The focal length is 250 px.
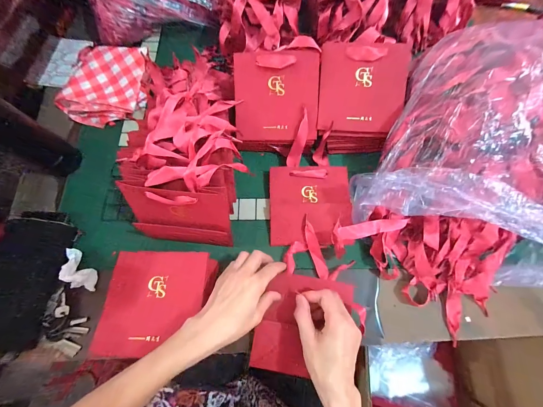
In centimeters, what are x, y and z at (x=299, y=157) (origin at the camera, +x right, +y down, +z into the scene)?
(4.9, -8.3, 44.0)

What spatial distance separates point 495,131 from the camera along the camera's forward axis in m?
0.30

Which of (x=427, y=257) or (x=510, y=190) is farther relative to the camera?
(x=427, y=257)

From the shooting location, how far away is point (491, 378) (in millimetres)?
590

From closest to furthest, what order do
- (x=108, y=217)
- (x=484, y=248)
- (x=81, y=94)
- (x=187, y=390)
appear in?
(x=484, y=248) < (x=187, y=390) < (x=108, y=217) < (x=81, y=94)

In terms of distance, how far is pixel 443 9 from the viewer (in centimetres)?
51.4

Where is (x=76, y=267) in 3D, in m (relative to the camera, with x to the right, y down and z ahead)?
(-0.308, 0.101, 0.388)

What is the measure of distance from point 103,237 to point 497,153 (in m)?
0.60

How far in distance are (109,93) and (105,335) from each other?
438mm

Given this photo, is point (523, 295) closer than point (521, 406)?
Yes

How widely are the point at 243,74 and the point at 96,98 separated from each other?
311 mm

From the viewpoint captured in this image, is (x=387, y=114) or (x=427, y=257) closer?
(x=427, y=257)

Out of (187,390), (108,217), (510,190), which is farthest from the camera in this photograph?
(108,217)

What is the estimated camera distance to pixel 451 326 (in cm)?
36.4

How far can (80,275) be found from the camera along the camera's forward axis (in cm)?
38.6

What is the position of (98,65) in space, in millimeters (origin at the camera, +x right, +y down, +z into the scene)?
(-351, -280, 499)

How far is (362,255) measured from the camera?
41.0 cm

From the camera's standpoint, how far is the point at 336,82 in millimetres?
410

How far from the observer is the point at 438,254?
363mm

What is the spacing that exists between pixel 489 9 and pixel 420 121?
0.57 meters

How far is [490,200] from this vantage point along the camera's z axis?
306 millimetres

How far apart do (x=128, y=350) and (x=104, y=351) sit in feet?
0.11

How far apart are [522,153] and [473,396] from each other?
678 mm
